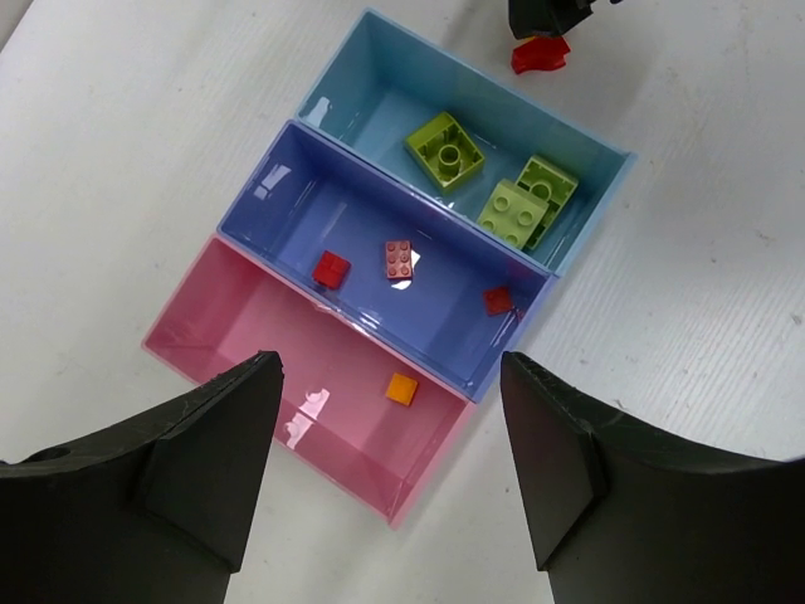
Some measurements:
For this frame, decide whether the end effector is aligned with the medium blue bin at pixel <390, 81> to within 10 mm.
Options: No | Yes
No
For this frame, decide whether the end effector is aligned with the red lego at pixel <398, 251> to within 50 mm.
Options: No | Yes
No
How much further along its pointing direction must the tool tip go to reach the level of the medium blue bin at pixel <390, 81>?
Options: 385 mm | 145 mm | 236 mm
236 mm
